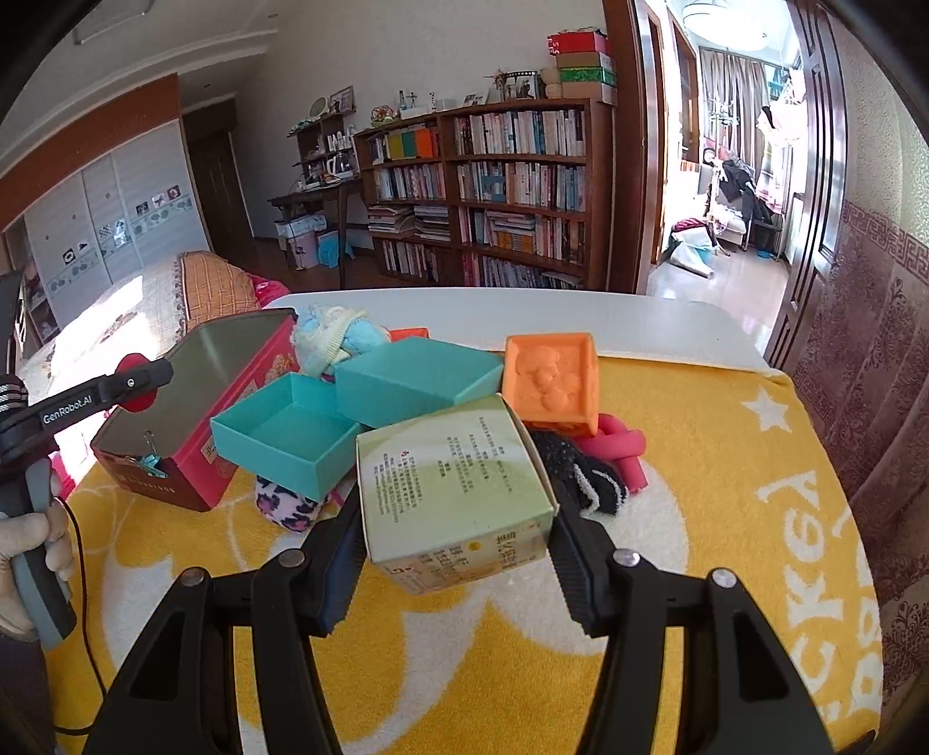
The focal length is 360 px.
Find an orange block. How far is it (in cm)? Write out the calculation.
Location: (552, 378)
Opposite edges: (551, 333), (551, 428)
Apparent size = 428 - 333 = 95 px
True size: about 5.6 cm
Distance from the camera = focal length * true size / apparent size = 360 * 5.6 / 95 = 21.2 cm
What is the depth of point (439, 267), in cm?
210.5
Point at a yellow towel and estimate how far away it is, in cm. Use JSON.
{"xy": [726, 494], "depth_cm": 19.2}
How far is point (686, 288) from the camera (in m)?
2.121
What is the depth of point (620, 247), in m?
1.417
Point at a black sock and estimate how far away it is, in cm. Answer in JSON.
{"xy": [581, 474], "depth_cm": 18.5}
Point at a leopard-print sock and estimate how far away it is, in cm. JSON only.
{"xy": [288, 506], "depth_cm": 18.9}
